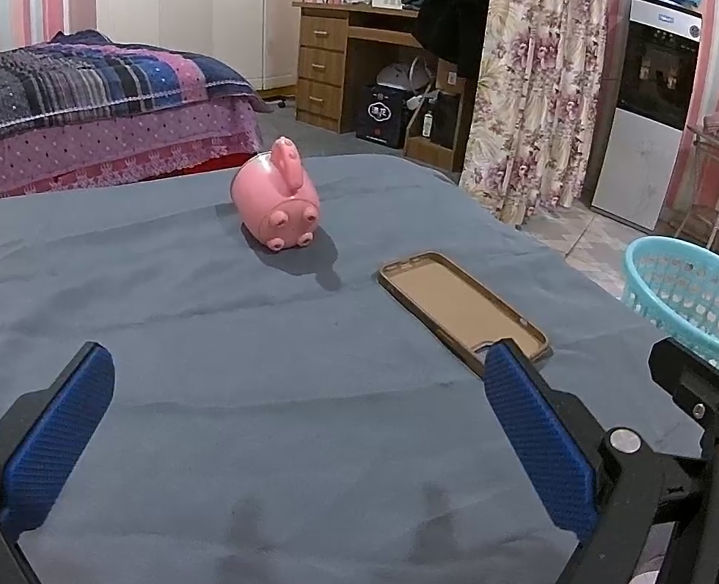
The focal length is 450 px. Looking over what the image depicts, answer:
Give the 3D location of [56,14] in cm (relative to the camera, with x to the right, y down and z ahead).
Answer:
(-192.0, -173.8, 201.8)

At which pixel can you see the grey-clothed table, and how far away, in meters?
[224, 414], 0.258 meters

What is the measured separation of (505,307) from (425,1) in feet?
6.12

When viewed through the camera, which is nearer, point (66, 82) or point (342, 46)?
point (66, 82)

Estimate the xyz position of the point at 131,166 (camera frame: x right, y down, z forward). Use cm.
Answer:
(-62.6, -33.7, 110.4)

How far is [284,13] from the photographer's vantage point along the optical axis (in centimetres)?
272.8

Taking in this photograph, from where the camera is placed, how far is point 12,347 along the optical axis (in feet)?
0.84

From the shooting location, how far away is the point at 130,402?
0.25 m

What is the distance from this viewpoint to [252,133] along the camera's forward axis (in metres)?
1.34

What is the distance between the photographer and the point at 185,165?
1.24 metres

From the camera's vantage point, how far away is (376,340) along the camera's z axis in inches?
13.07

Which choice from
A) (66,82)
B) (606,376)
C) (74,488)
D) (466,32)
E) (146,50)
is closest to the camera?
(74,488)

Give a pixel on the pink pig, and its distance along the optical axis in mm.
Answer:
(276, 205), 383 mm

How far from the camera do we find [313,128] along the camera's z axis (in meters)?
2.48

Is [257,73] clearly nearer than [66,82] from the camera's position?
No

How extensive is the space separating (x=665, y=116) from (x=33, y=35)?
11.711 ft

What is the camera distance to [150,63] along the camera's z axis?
109.9cm

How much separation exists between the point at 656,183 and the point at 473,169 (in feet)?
3.50

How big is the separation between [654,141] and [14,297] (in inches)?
85.04
